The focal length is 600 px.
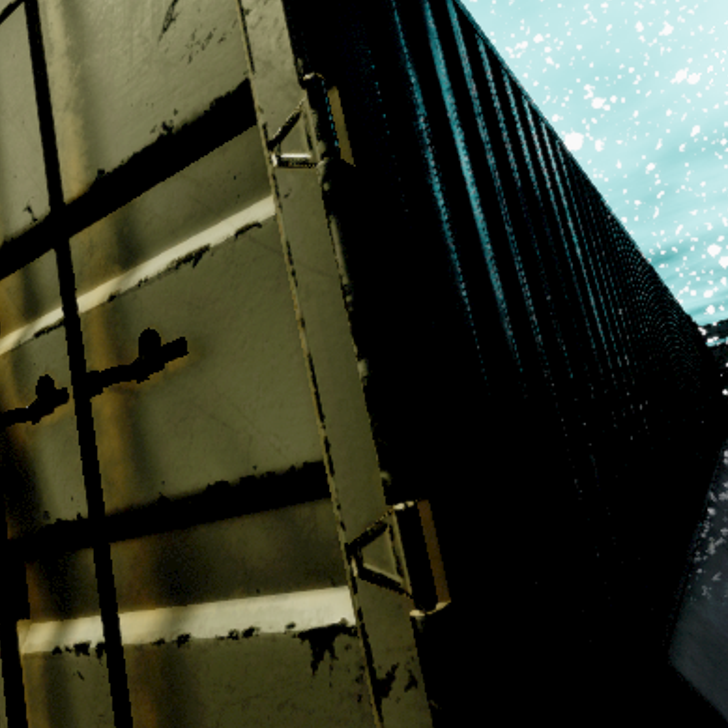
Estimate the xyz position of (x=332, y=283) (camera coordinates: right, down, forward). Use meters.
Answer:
(-0.05, -0.13, 1.00)

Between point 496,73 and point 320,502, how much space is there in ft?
6.94

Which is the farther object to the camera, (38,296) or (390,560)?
(38,296)

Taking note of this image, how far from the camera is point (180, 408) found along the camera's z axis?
47.3 inches

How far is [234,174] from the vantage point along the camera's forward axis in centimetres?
119

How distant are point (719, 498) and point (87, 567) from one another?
5.14m

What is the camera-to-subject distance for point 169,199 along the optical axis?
1.29m

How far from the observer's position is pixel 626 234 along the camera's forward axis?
511 centimetres

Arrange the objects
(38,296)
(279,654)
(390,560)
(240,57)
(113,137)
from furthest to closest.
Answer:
1. (38,296)
2. (113,137)
3. (240,57)
4. (279,654)
5. (390,560)

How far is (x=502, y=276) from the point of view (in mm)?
1800

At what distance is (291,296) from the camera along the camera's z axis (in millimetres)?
1059

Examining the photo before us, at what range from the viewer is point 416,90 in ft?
5.27

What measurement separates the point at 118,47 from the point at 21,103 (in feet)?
1.24

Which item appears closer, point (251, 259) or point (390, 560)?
point (390, 560)

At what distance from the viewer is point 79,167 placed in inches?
55.7

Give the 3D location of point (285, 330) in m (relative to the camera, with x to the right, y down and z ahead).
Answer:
(-0.13, -0.06, 1.06)

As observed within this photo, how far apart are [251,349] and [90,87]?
79cm

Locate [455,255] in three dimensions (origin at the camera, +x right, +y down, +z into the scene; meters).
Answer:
(0.22, -0.26, 1.42)

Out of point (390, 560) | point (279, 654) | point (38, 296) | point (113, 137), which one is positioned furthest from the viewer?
point (38, 296)

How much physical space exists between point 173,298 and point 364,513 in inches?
23.5

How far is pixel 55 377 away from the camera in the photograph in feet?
4.70

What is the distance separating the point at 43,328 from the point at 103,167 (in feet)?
1.34
